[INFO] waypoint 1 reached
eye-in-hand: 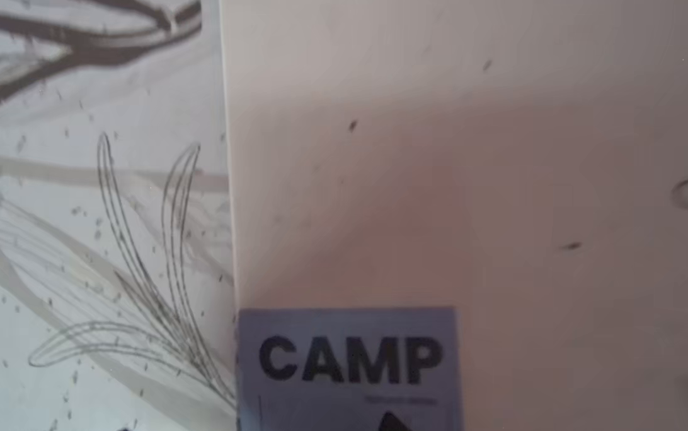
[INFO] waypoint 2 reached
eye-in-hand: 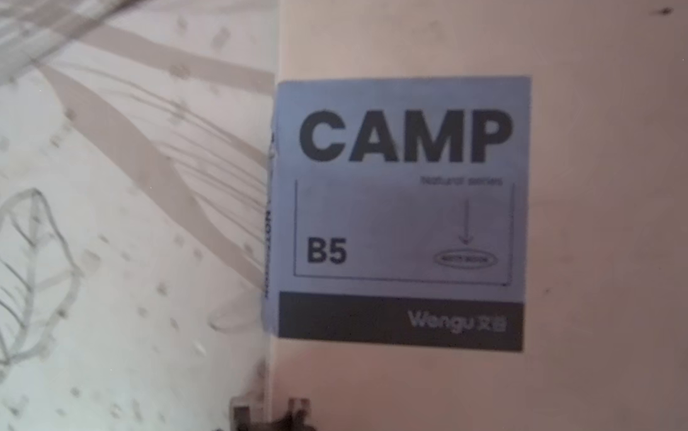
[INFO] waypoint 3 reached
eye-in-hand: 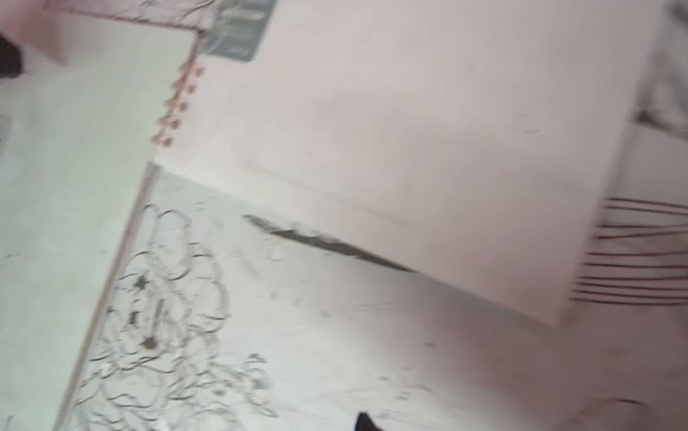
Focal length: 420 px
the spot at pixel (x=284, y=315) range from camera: 18.5 centimeters
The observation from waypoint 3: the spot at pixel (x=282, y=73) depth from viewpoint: 20.3 centimeters
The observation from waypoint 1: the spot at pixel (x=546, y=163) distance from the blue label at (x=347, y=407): 7.6 centimeters
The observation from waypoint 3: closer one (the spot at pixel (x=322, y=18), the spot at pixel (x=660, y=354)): the spot at pixel (x=660, y=354)
